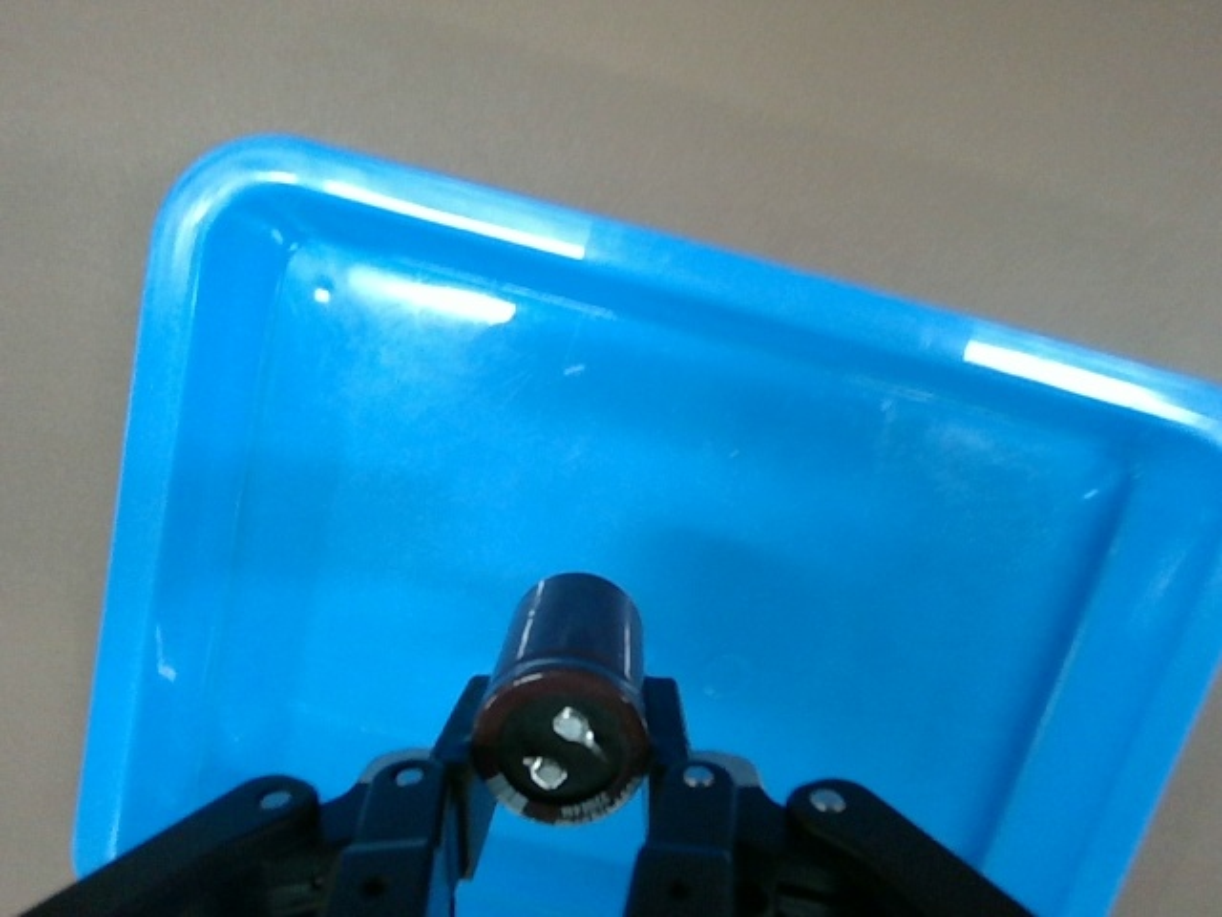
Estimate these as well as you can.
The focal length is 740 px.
For a two-finger grasp, how wide is the capacitor?
Answer:
1.0 inches.
